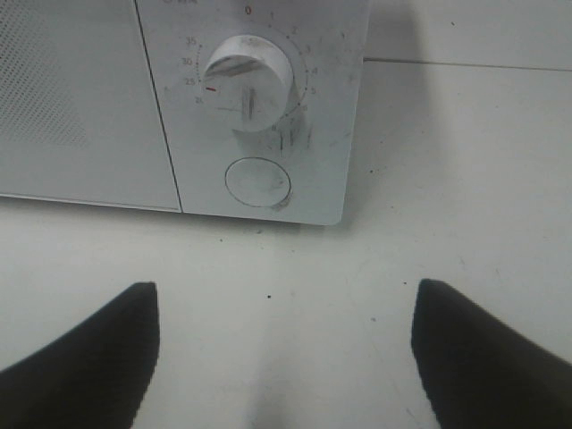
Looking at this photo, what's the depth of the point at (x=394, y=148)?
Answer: The camera's distance to the point at (x=394, y=148) comes out to 13.5 in.
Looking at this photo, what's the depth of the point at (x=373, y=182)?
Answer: The camera's distance to the point at (x=373, y=182) comes out to 12.3 in.
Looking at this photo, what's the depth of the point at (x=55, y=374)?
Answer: The camera's distance to the point at (x=55, y=374) comes out to 2.9 in.
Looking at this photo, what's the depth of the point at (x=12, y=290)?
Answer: The camera's distance to the point at (x=12, y=290) comes out to 9.6 in.
